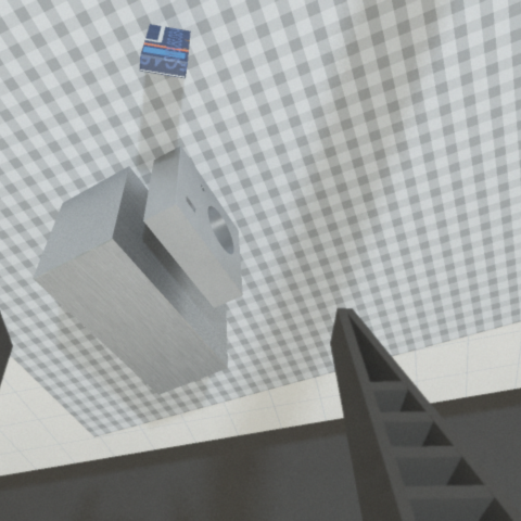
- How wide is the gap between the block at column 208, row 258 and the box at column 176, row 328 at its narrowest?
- 1.5 cm.
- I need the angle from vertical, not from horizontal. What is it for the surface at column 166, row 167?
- 0 deg.
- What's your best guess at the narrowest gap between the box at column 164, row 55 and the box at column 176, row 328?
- 8.3 cm.
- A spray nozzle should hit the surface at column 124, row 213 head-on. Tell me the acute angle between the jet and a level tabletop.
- 0 deg.
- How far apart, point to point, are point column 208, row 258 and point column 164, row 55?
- 11.5 cm.
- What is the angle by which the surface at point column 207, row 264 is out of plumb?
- 90 deg.
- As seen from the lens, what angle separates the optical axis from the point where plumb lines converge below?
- 40 deg.
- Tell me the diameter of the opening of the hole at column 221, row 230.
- 3.5 cm.
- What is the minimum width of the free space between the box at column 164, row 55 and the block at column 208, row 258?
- 6.3 cm.
